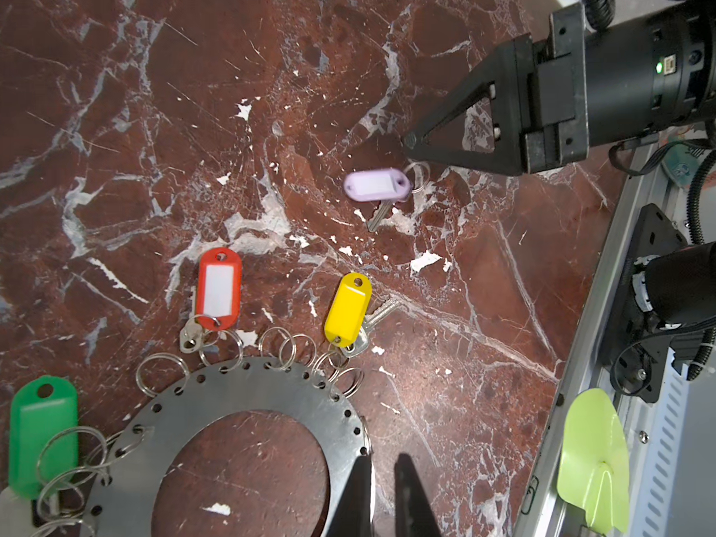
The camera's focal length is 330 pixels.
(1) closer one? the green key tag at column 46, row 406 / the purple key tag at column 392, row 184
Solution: The green key tag.
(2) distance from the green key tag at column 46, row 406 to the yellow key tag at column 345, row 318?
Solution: Approx. 14.9 cm.
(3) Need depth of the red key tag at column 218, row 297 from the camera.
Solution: Approx. 18.0 cm.
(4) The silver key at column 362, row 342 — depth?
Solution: Approx. 21.5 cm.
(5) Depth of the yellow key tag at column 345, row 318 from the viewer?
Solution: Approx. 21.2 cm.
